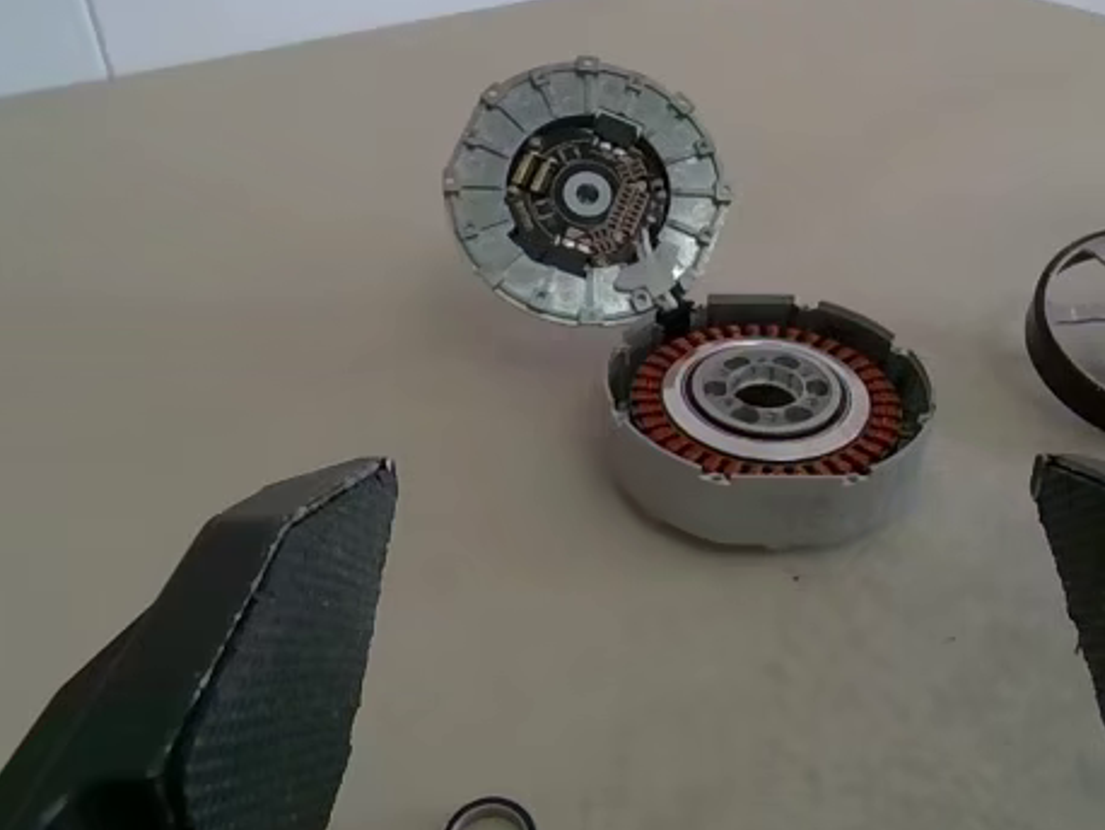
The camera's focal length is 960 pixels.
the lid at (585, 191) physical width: 3.3 inches.
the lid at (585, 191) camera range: 11.6 inches.
